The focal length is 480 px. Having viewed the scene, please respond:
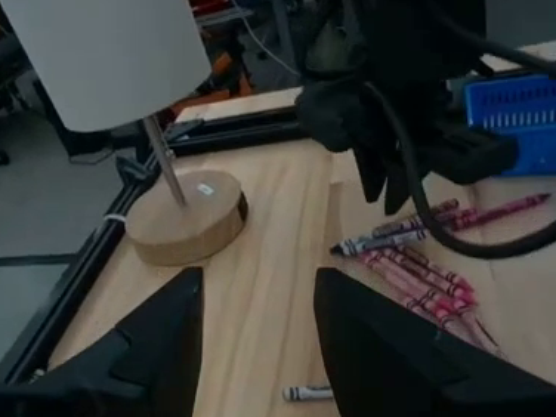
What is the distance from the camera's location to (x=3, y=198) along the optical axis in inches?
107.99

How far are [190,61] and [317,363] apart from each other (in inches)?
10.99

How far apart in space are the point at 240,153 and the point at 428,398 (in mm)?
629

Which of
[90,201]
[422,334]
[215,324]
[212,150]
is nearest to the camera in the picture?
[422,334]

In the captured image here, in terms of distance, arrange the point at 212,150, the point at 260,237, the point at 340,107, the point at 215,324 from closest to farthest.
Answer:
the point at 340,107, the point at 215,324, the point at 260,237, the point at 212,150

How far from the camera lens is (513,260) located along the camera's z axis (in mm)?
412

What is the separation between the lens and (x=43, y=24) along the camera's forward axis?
36.5 cm

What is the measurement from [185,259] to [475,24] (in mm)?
343

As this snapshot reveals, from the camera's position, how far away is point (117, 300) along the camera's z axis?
1.567ft

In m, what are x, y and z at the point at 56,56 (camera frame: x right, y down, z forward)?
(-0.184, -0.126, 0.378)

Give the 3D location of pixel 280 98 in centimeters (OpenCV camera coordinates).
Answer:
(0.2, -18.0, 79.0)

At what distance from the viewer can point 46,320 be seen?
0.45m

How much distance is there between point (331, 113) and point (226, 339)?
0.681ft

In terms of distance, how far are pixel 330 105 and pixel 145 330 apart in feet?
0.92

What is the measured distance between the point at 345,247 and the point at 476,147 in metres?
0.17

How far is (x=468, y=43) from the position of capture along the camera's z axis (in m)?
0.26

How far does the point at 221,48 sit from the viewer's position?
231.4cm

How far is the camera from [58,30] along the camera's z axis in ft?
1.20

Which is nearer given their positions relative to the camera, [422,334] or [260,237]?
[422,334]

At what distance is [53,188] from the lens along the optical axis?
2699 mm

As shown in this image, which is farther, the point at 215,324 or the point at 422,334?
the point at 215,324

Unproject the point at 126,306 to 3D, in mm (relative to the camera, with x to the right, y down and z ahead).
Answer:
(-152, 99, 467)
